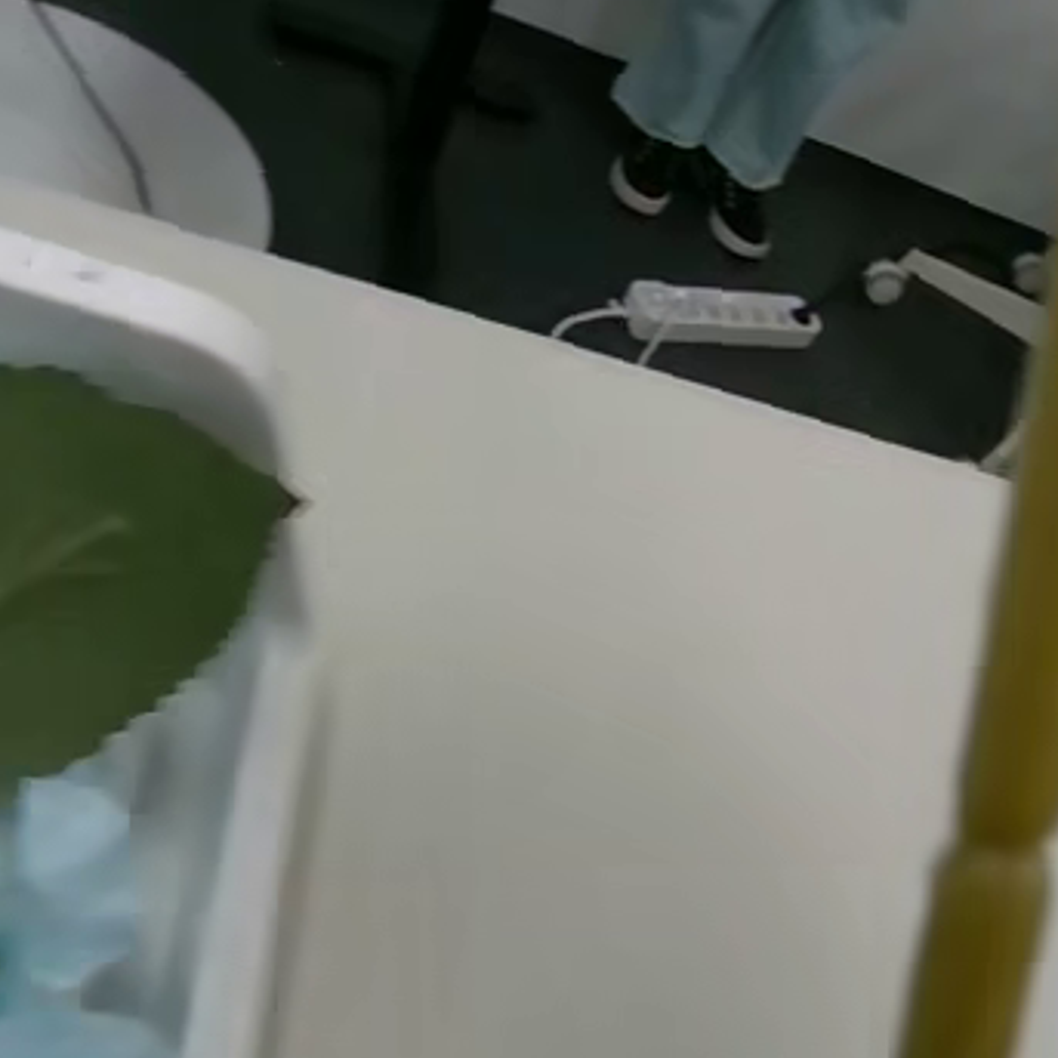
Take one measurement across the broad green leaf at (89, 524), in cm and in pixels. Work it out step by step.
True size ≈ 6.8 cm
Opposite edges: (89, 384), (89, 757)
Size in the image = 757 - 384 = 373 px
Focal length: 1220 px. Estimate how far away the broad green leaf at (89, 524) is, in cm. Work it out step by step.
Distance = focal length · true size / size in the image = 1220 · 6.8 / 373 = 22.2 cm
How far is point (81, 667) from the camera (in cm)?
22.0
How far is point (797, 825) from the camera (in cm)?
39.7
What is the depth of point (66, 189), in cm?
127.7
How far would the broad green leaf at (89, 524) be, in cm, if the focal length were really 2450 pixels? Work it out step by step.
Distance = focal length · true size / size in the image = 2450 · 6.8 / 373 = 44.7 cm
